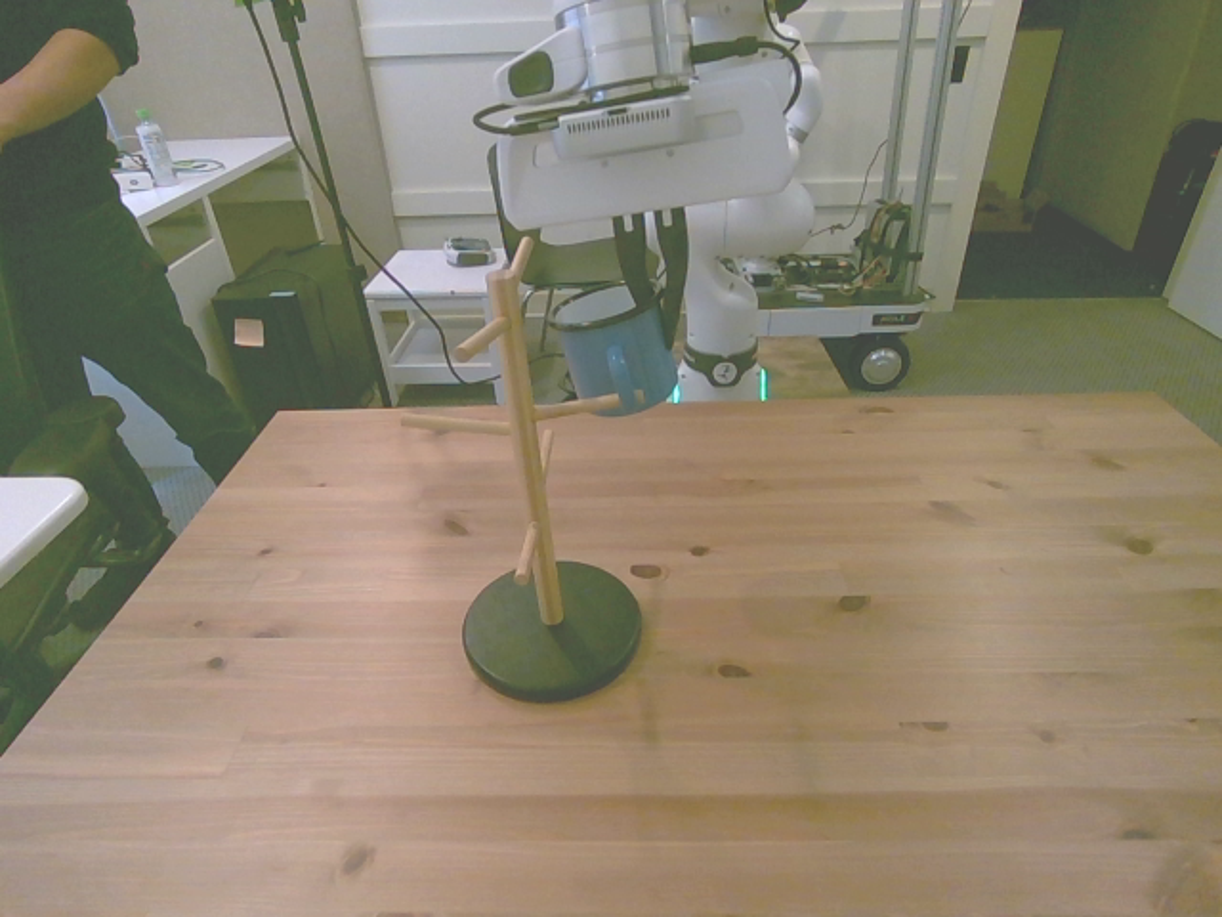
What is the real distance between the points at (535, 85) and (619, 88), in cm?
5.8
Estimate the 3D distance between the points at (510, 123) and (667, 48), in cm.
11.3
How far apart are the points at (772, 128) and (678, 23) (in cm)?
8.6
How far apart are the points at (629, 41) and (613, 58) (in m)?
0.01
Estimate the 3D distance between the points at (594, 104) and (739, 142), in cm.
9.9
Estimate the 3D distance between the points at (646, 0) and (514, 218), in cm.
16.2
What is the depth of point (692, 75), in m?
0.48
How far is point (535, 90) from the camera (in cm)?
48.5
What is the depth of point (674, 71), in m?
0.47
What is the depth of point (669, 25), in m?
0.46
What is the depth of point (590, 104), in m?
0.50
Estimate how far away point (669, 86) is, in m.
0.49
